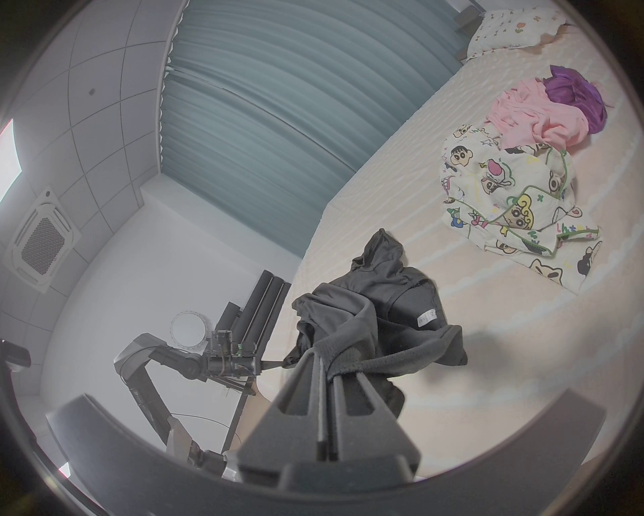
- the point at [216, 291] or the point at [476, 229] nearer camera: The point at [476, 229]
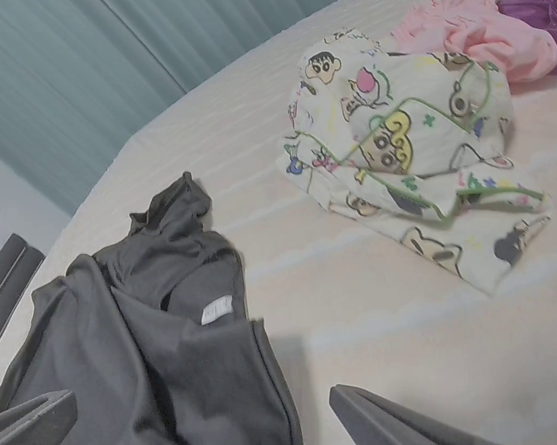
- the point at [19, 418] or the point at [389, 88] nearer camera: The point at [19, 418]
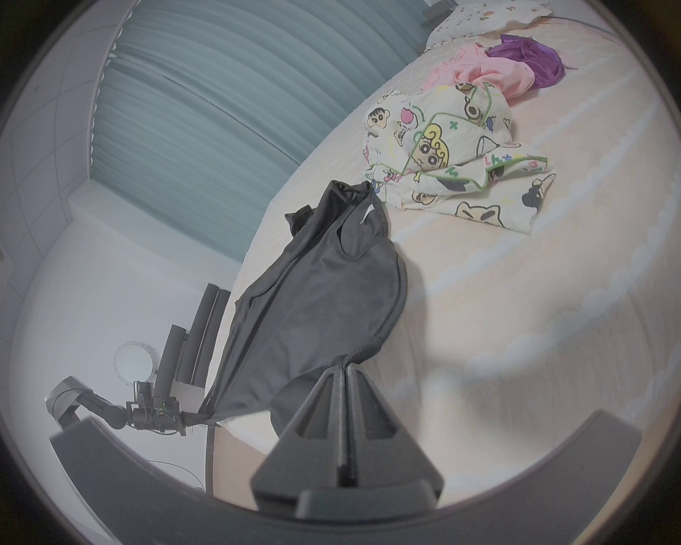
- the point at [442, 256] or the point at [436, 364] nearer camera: The point at [436, 364]
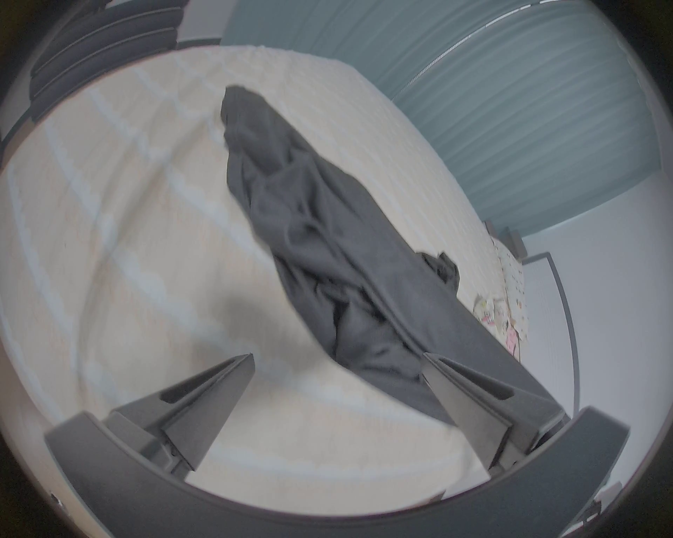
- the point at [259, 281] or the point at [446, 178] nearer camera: The point at [259, 281]
